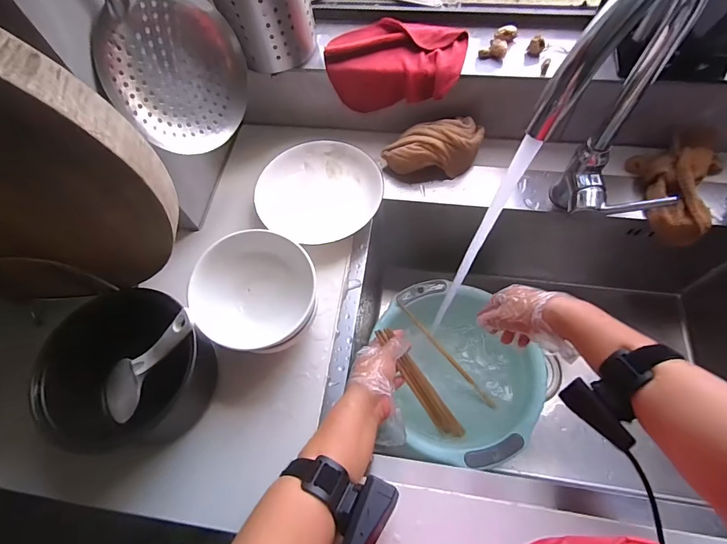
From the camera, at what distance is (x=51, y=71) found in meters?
0.274

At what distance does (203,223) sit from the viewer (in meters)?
0.595

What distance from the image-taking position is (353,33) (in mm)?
584

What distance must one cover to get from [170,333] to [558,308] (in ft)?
1.347

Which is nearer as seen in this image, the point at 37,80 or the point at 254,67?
the point at 37,80

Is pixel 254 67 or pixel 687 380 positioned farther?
pixel 254 67

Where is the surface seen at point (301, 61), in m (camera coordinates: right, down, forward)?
(-0.090, -0.303, 0.569)

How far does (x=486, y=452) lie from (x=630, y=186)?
17.27 inches

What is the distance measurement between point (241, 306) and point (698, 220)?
61.8cm

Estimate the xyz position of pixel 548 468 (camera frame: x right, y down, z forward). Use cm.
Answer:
(29.5, 31.4, 63.2)

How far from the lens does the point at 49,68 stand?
0.273 meters

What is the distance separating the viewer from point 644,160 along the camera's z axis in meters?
0.566

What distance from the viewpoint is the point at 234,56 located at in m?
0.462

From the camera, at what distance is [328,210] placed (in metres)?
0.569

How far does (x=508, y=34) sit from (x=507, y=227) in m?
0.374

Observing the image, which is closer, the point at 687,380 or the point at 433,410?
the point at 687,380

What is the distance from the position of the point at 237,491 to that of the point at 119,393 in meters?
0.180

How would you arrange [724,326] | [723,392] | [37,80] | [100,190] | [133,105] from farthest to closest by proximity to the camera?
[724,326] > [133,105] > [100,190] > [723,392] > [37,80]

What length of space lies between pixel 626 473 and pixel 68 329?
763 millimetres

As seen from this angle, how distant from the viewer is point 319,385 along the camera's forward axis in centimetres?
47.9

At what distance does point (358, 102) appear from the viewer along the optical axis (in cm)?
59.6

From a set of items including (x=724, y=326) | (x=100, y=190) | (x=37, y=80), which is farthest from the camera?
(x=724, y=326)

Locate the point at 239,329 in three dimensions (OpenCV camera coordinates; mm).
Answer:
(-140, 65, 449)
